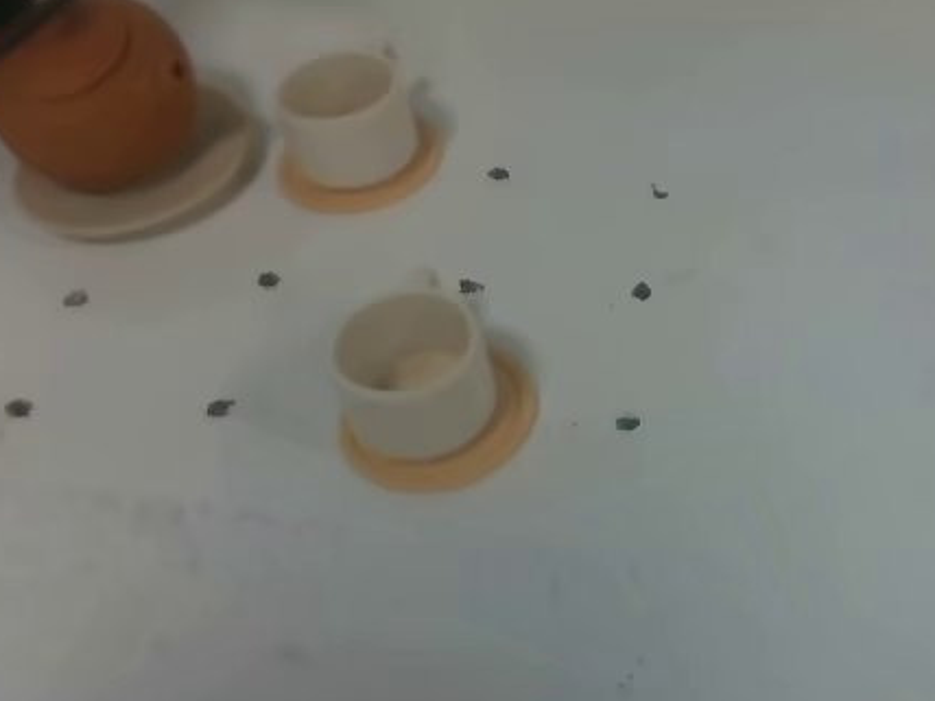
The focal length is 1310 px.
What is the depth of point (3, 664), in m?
0.442
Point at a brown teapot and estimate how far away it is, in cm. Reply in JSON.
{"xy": [90, 103], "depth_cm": 53.6}
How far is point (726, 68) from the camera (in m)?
0.617
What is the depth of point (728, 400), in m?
0.482
